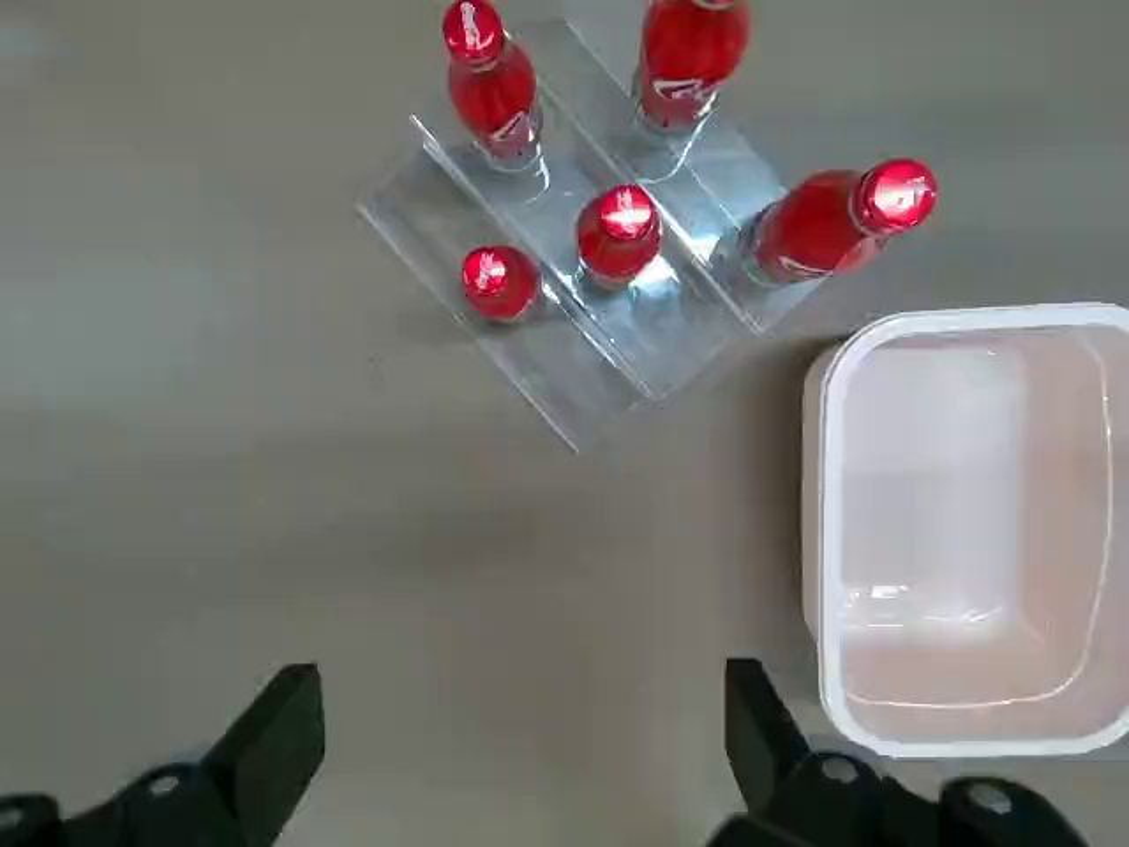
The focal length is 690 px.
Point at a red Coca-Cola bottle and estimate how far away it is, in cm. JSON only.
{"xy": [695, 39], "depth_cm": 31.4}
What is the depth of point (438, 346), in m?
0.621
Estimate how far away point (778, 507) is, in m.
0.628
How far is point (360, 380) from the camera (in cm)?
62.9
